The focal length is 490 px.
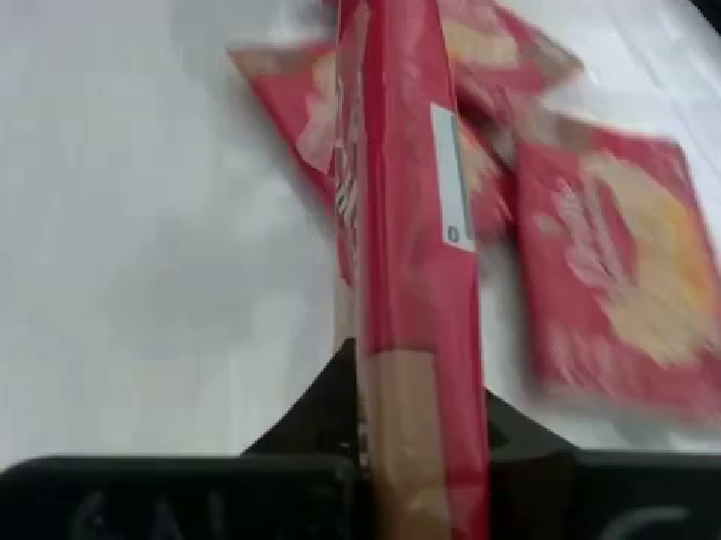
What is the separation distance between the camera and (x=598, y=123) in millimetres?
299

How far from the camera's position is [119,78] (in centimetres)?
25.3

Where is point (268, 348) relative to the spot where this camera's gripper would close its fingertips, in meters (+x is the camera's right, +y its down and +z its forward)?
(-0.040, 0.013, 0.085)

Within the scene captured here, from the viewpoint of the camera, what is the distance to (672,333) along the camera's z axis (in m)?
0.217

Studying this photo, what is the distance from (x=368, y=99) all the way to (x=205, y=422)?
144 mm

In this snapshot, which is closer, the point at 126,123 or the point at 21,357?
the point at 21,357

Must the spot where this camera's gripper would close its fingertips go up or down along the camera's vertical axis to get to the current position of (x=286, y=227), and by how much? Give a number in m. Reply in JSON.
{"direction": "up", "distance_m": 0.039}

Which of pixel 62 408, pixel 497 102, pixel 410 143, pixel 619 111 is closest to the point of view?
pixel 410 143

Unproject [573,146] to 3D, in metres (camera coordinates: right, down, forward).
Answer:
(0.109, -0.064, 0.259)

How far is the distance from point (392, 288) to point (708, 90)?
374mm

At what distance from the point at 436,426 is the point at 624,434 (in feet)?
0.607

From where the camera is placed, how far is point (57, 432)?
164 mm

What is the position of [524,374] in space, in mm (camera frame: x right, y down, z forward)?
(69, 44, 210)

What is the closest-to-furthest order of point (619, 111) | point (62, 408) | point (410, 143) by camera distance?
point (410, 143) → point (62, 408) → point (619, 111)

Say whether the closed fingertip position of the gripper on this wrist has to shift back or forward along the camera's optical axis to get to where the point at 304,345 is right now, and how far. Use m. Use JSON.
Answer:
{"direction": "forward", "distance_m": 0.088}

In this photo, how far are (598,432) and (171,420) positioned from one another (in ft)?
0.551

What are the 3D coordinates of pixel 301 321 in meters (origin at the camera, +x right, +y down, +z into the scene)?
(-0.025, 0.022, 0.203)

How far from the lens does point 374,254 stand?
0.211 ft

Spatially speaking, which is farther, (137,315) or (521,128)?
(521,128)

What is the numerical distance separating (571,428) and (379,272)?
0.173 m

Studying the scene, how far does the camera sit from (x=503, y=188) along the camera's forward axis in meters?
0.243

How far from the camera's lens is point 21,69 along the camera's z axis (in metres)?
0.244

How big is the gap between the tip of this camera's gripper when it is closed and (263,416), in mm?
89

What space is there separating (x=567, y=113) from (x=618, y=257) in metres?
0.111

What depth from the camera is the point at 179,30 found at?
0.279 meters

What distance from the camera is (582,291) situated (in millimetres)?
215
